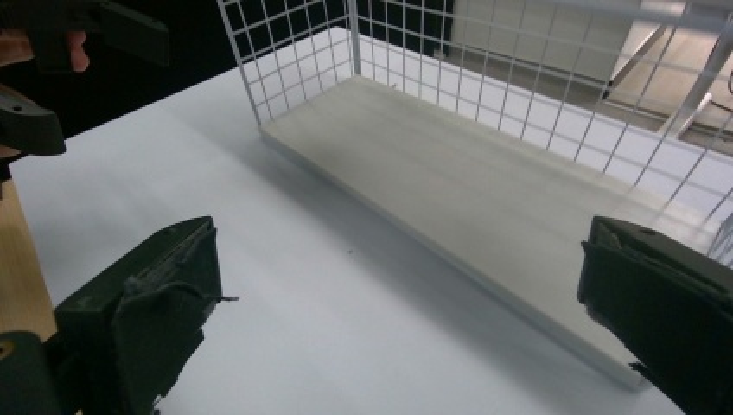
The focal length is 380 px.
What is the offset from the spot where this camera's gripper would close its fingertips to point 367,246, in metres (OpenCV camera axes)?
(-0.008, 0.025, 0.193)

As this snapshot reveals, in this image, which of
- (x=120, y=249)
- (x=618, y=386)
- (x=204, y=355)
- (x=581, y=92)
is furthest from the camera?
(x=581, y=92)

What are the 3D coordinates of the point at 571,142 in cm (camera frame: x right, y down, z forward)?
(20.0, -6.3, 36.4)

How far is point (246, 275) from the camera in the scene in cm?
29.5

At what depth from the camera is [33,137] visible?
168mm

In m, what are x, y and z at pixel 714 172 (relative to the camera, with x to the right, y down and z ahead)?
(0.301, -0.030, 0.322)

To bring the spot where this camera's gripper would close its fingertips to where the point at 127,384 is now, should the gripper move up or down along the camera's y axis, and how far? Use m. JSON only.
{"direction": "down", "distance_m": 0.020}

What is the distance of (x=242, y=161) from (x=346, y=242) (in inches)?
6.48

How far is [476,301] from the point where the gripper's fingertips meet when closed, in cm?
17.4

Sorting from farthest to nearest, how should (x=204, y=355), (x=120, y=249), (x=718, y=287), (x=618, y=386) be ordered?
1. (x=120, y=249)
2. (x=204, y=355)
3. (x=618, y=386)
4. (x=718, y=287)

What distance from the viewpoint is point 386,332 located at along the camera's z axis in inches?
9.97

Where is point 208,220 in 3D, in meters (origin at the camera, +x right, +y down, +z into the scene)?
(-0.035, 0.003, 0.083)

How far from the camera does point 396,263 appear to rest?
0.291 meters

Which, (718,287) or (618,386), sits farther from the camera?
(618,386)

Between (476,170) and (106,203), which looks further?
(106,203)

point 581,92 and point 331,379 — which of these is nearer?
point 331,379

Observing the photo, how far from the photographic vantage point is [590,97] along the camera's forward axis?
1.544m

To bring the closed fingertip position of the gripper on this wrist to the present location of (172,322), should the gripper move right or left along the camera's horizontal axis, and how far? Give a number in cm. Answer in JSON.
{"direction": "left", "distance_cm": 4.4}

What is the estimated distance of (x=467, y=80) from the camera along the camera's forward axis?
0.465 m

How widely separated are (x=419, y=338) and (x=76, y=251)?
304 millimetres

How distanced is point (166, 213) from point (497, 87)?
385 millimetres

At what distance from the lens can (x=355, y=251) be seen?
0.993ft

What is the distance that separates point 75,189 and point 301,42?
379mm

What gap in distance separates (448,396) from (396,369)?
0.034m

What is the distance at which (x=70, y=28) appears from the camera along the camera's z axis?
0.223 meters

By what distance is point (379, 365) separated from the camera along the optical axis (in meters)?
0.239

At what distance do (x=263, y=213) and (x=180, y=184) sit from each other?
0.107 metres
